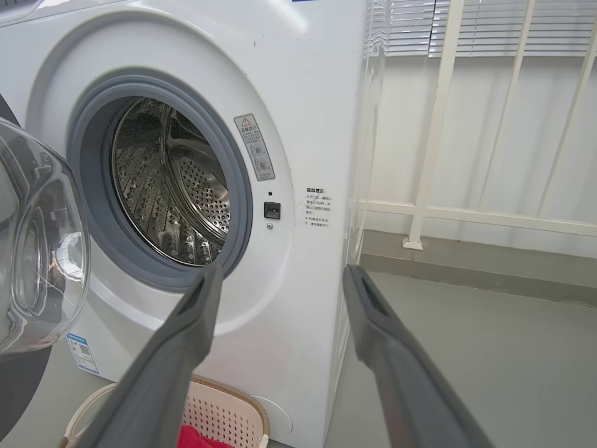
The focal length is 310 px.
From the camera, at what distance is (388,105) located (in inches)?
53.35

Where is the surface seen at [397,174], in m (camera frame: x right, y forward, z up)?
(0.433, 1.420, 0.217)

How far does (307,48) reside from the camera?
33.7 centimetres

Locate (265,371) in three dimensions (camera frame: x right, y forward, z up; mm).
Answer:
(-56, 498, -251)

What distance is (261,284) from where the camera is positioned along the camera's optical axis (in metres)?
0.467

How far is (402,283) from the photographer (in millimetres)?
1246

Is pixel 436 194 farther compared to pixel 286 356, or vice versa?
pixel 436 194

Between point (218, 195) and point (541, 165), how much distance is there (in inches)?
49.62

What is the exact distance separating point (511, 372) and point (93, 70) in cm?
112.9

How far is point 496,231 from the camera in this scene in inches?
55.40

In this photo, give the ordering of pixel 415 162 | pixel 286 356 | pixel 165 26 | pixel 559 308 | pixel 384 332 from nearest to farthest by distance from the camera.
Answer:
pixel 384 332 → pixel 165 26 → pixel 286 356 → pixel 559 308 → pixel 415 162

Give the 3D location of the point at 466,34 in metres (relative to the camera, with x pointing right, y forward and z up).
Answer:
(0.589, 1.156, 0.666)

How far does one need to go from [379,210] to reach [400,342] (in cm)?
135.1

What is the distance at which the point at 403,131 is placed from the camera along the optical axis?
4.506ft

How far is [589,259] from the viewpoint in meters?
1.326

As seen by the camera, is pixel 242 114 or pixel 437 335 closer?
pixel 242 114

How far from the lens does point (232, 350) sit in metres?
0.503

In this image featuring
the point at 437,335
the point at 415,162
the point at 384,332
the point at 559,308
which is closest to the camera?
the point at 384,332

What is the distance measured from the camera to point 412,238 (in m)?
1.337

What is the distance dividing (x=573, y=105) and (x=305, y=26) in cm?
124.5

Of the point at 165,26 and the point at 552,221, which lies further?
the point at 552,221

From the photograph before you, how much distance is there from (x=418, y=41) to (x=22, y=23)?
4.075 feet

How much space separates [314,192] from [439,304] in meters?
0.932
